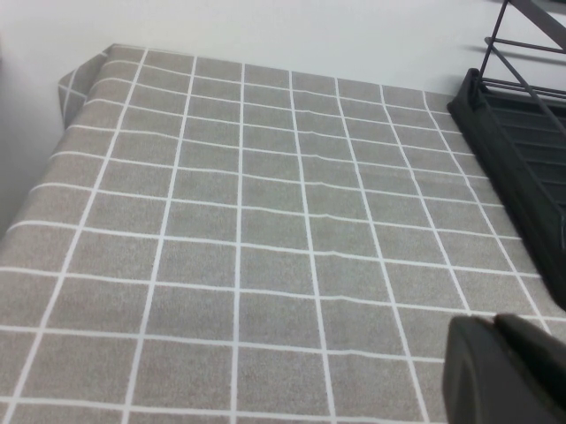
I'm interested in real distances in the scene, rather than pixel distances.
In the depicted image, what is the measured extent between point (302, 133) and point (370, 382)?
259 mm

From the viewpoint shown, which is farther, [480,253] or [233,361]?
[480,253]

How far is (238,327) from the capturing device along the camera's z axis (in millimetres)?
296

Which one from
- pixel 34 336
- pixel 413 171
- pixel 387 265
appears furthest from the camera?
pixel 413 171

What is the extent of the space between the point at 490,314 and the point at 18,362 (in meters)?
0.270

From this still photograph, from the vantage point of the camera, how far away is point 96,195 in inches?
14.30

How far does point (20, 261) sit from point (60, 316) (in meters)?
0.048

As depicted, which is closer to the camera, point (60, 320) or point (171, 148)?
point (60, 320)

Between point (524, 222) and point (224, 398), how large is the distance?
0.280 metres

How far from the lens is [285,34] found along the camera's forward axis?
565 mm

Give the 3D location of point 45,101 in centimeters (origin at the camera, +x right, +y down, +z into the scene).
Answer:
(-24.7, -12.5, 56.9)

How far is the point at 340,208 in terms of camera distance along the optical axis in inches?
15.79

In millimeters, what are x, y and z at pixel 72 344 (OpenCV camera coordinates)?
(-103, 63, 269)

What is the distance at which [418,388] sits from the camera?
0.285 metres

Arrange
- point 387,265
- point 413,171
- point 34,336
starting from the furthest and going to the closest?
point 413,171
point 387,265
point 34,336

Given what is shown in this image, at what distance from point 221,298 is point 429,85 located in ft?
1.360

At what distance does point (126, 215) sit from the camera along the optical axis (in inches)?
13.87

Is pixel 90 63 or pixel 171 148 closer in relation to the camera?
pixel 171 148

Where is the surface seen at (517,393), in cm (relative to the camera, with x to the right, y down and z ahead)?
(3.5, 2.6, 7.9)

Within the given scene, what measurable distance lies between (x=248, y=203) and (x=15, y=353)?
181mm

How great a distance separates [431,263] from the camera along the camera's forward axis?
0.370m

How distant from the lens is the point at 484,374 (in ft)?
0.278

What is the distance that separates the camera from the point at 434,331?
0.320m
